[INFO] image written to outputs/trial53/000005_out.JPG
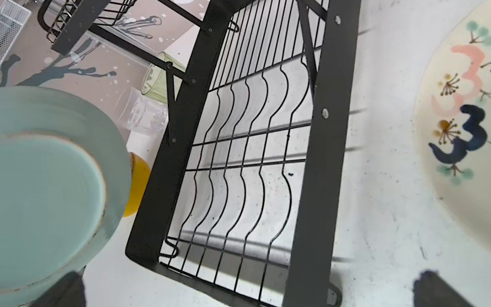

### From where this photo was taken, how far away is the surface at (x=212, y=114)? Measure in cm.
51.1cm.

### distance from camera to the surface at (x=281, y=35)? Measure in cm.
44.3cm.

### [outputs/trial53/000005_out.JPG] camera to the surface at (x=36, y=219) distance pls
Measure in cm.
30.5cm.

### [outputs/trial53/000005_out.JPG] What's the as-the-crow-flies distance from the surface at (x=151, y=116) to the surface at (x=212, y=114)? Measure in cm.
23.3cm.

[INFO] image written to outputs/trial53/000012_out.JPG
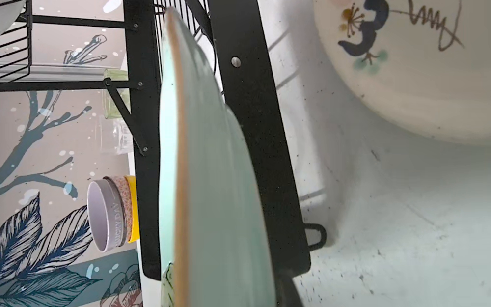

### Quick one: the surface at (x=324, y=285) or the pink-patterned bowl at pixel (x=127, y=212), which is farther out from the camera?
The pink-patterned bowl at pixel (x=127, y=212).

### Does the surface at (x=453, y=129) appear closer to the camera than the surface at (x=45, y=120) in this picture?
Yes.

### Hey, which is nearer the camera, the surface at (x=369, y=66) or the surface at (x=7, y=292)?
The surface at (x=369, y=66).

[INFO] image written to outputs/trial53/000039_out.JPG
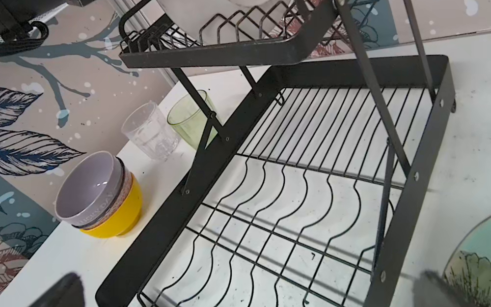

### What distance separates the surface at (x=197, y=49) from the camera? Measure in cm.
25.9cm.

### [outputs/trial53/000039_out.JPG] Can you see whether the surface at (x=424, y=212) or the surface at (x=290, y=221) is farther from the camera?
The surface at (x=290, y=221).

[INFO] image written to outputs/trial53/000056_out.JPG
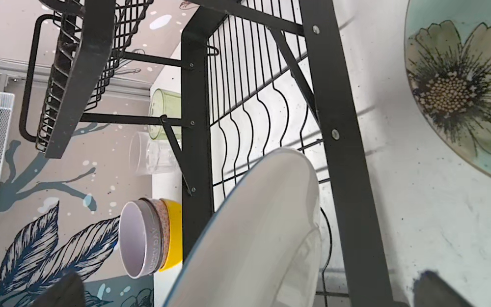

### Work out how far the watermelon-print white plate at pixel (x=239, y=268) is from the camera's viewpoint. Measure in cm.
12.2cm.

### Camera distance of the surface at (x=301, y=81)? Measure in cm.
27.7cm.

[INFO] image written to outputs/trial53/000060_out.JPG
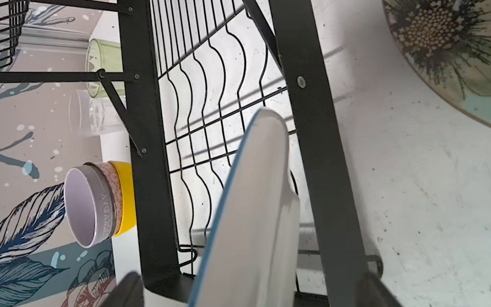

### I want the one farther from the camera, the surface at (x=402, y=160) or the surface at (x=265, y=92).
The surface at (x=265, y=92).

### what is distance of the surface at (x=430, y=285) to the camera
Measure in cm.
23.6cm.

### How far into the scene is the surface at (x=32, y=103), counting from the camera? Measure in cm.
77.0cm.

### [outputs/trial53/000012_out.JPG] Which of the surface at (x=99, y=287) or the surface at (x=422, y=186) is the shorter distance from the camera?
The surface at (x=422, y=186).

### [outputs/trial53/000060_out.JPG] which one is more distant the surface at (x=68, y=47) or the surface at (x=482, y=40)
The surface at (x=68, y=47).

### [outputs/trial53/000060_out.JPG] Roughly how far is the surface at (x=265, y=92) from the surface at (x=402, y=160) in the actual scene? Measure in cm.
13.6cm.

